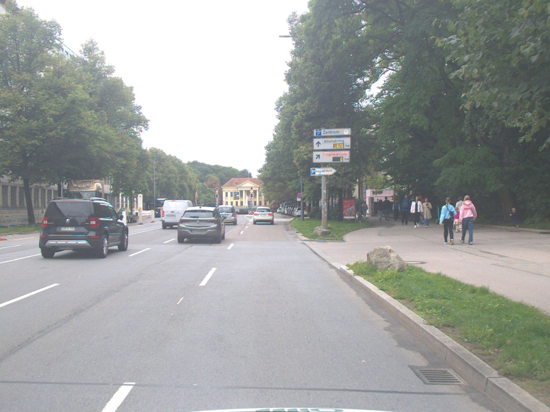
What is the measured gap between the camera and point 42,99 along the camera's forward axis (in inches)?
1564

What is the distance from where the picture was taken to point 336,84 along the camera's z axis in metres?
35.9

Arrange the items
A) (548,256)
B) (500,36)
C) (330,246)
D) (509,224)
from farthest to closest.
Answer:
(509,224)
(330,246)
(548,256)
(500,36)

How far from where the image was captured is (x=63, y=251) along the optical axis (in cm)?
1472

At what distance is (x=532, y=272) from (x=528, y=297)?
321 centimetres

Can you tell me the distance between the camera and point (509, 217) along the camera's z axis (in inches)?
1211

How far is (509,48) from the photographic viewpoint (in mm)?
4862

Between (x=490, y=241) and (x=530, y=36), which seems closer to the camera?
(x=530, y=36)

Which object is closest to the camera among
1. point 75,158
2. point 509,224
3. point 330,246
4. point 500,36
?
point 500,36

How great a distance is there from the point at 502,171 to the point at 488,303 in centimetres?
2334

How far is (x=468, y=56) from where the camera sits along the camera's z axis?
5.10m

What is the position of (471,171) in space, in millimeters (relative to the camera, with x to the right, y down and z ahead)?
(10019, -1703, 28442)

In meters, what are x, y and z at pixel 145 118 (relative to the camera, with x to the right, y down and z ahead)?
(-15.28, -9.76, 65.16)

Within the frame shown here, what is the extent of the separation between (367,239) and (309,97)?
19.5 meters

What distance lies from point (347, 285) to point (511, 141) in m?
20.1

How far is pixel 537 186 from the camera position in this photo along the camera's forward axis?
2631 cm

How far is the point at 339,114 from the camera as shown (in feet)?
116

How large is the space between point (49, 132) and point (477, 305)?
124ft

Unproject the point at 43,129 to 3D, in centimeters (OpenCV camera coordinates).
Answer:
(-1668, -524, 3979)

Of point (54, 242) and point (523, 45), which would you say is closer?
point (523, 45)

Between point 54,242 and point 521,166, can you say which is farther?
point 521,166

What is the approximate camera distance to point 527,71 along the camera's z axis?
17.5 ft

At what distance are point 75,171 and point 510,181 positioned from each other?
3679 centimetres
